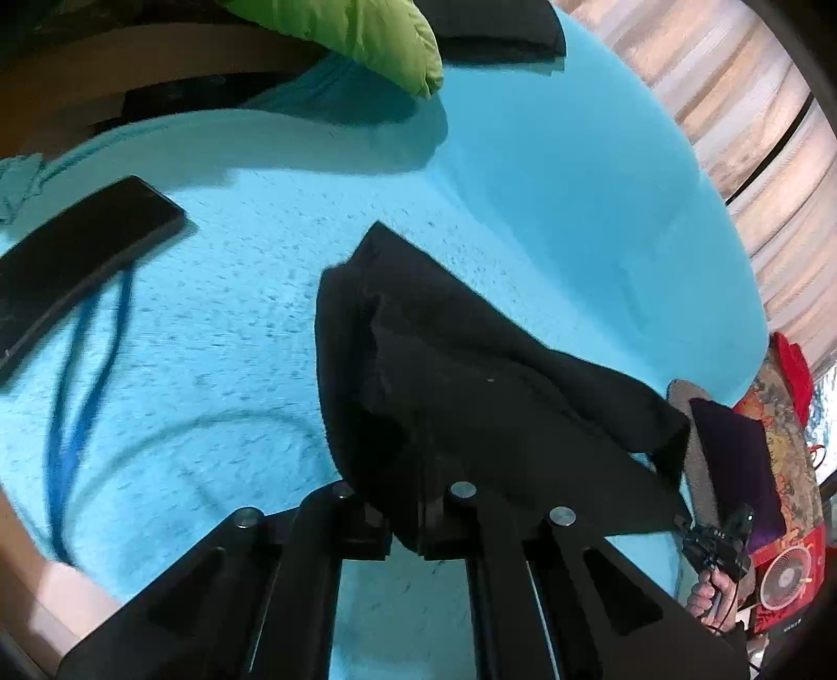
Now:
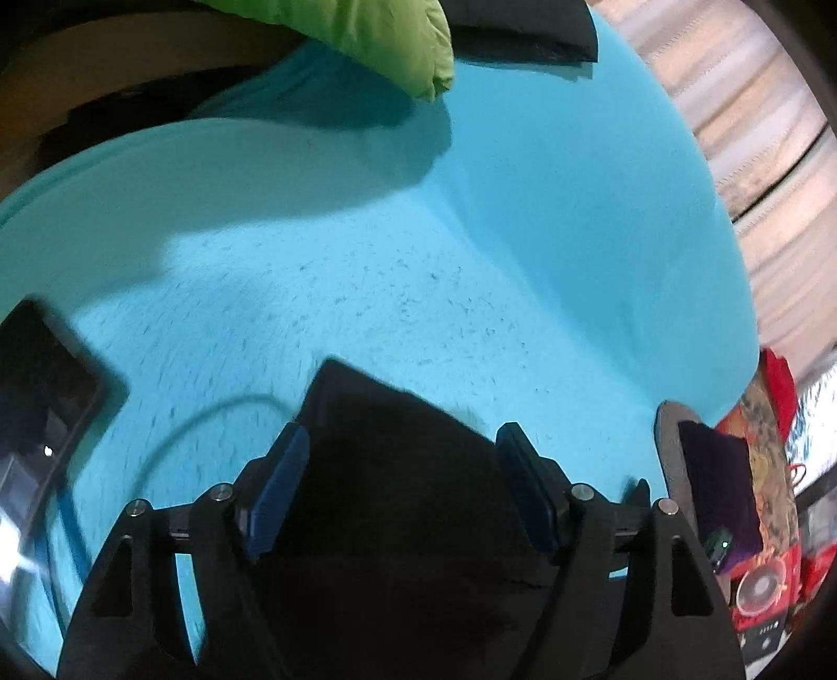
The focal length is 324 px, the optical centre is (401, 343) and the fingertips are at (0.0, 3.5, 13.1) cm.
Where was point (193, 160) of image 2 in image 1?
[245, 132]
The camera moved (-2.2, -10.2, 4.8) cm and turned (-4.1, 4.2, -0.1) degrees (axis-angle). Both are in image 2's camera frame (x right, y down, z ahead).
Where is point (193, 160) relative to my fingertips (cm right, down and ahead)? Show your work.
In image 1: (245, 132)
Lens distortion: too large to triangulate
Depth by eye ≈ 18.7 cm
Right of the camera ≈ -16.5 cm
Down from the camera ≈ -14.5 cm
Offset = (right, down, depth) - fingertips = (-16.5, -14.5, 18.7) - (0.0, 3.5, 13.1) = (-16.5, -18.0, 5.6) cm
Between the fingers? no
